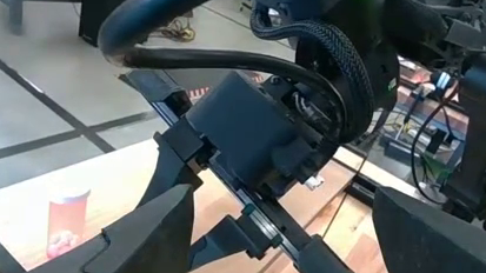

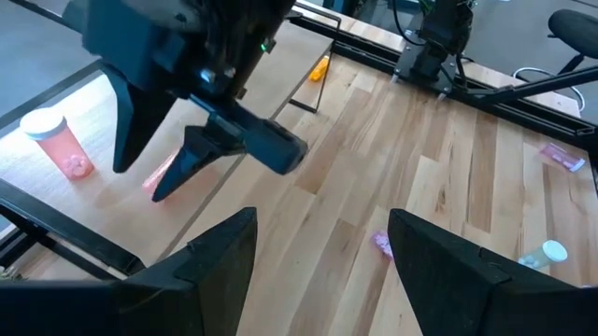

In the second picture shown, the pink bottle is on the left.
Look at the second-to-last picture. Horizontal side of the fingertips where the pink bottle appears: left
